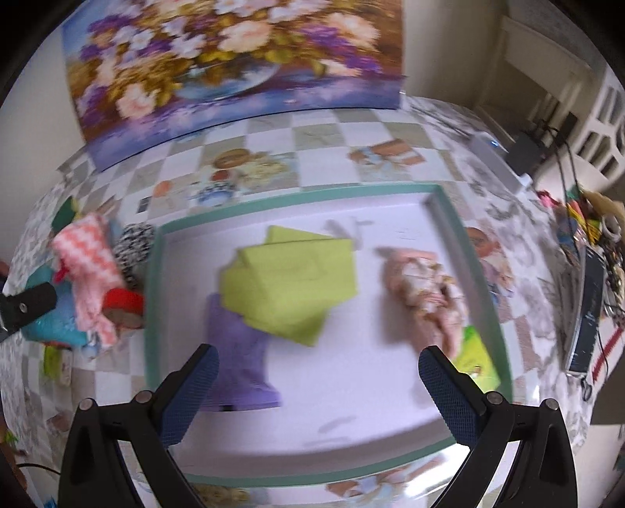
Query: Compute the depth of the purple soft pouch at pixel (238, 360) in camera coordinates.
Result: roughly 6.0 in
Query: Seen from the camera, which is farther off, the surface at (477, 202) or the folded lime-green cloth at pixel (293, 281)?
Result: the surface at (477, 202)
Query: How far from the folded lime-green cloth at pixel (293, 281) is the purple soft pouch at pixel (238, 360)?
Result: roughly 2.7 in
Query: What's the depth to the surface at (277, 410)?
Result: roughly 6.5 in
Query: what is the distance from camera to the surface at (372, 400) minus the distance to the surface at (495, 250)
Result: roughly -2.0 in
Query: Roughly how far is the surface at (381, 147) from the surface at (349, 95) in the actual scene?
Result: roughly 5.0 in
